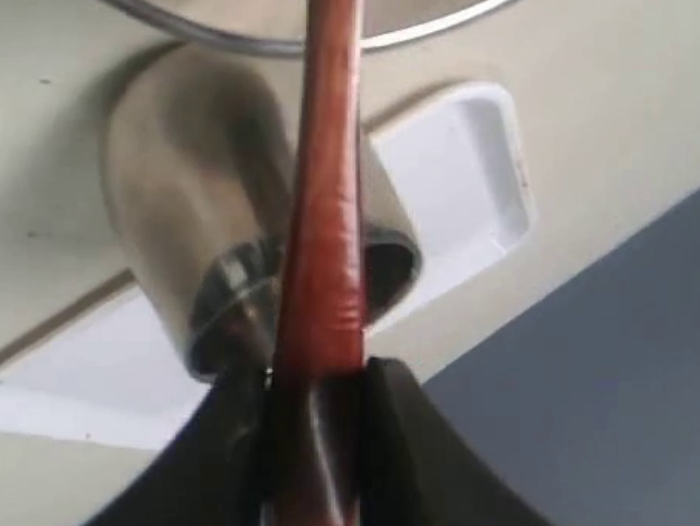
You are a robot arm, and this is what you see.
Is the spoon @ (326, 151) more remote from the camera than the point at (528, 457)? no
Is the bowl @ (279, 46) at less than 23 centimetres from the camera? yes
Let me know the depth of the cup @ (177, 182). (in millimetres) 180 millimetres.
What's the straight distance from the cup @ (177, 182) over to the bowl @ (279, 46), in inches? Roughly 2.6 inches.
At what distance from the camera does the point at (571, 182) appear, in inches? That's 16.7 inches.
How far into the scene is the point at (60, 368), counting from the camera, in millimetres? I'd estimate 327 millimetres.
